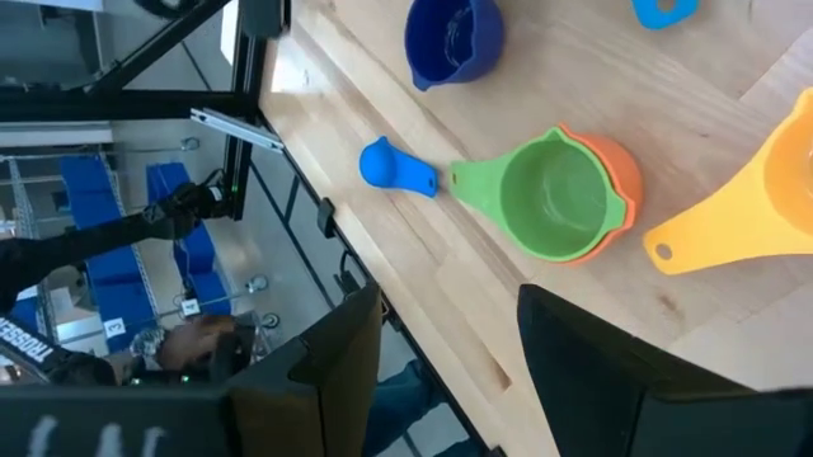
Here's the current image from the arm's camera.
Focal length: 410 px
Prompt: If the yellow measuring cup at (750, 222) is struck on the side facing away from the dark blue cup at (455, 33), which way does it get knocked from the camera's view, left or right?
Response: left

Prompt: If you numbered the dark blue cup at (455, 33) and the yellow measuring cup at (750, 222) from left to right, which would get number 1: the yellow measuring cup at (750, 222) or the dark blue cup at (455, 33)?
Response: the dark blue cup

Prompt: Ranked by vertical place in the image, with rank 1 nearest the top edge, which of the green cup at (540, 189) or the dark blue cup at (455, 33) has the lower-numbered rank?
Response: the dark blue cup

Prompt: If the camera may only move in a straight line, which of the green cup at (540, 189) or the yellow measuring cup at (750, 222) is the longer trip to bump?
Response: the green cup

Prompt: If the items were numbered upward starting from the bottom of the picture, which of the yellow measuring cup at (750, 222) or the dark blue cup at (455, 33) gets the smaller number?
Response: the yellow measuring cup

